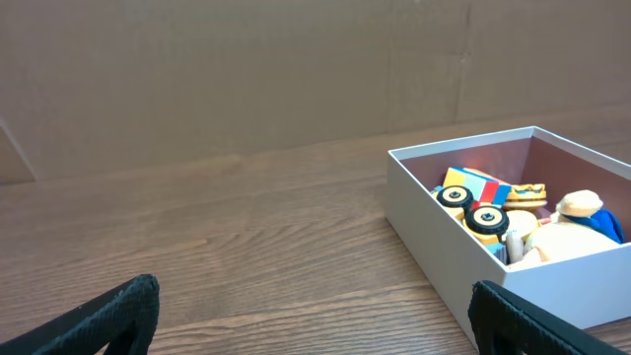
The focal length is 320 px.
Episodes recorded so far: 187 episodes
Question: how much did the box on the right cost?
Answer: Can't tell from a photo.

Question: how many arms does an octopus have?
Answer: Eight

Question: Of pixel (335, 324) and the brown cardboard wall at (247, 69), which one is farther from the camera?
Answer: the brown cardboard wall at (247, 69)

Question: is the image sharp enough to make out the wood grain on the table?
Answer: Yes, the grain is visible across the tabletop.

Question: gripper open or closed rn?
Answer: It's open, with the two fingers wide apart.

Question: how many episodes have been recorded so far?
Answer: 187 episodes have been recorded so far.

